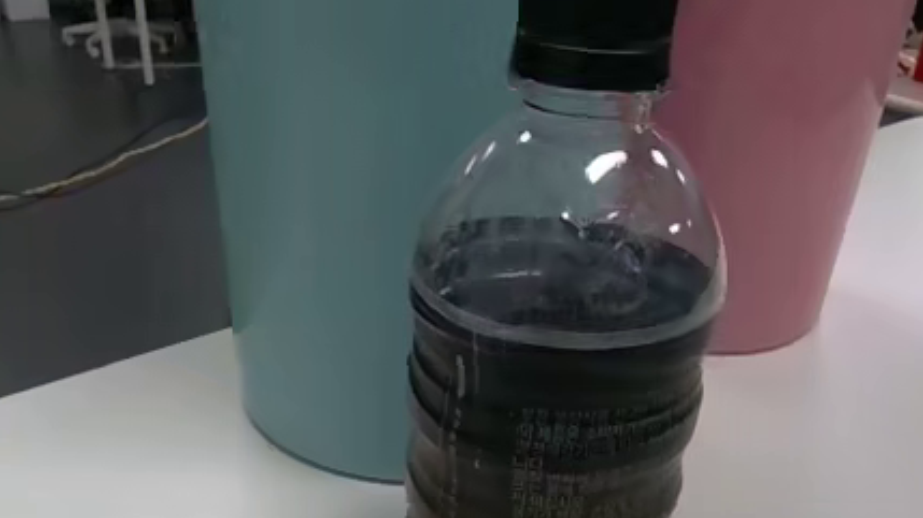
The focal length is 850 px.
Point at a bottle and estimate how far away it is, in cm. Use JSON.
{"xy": [556, 385], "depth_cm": 16.5}
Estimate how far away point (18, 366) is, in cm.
198.6
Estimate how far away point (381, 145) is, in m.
0.244
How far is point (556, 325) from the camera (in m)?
0.159
